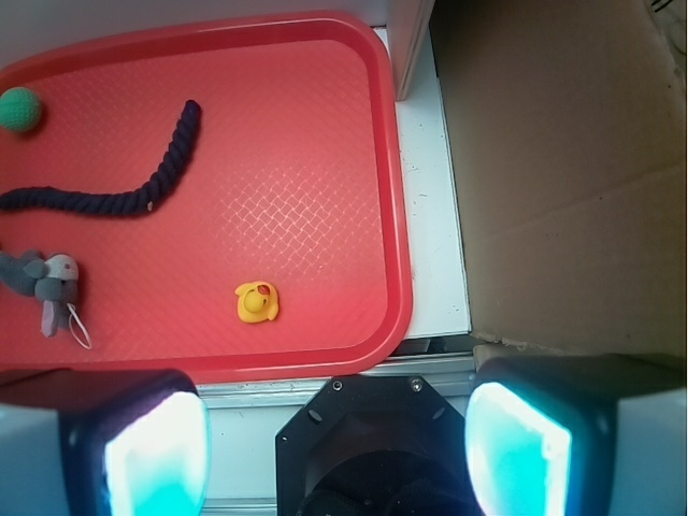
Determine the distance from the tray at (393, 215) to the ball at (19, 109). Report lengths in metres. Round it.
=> 0.35 metres
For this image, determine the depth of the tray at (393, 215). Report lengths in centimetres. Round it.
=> 29 centimetres
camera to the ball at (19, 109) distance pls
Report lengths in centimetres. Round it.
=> 30 centimetres
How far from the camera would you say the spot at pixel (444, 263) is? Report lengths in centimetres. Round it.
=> 30 centimetres
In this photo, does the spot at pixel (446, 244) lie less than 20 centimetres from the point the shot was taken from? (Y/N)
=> N
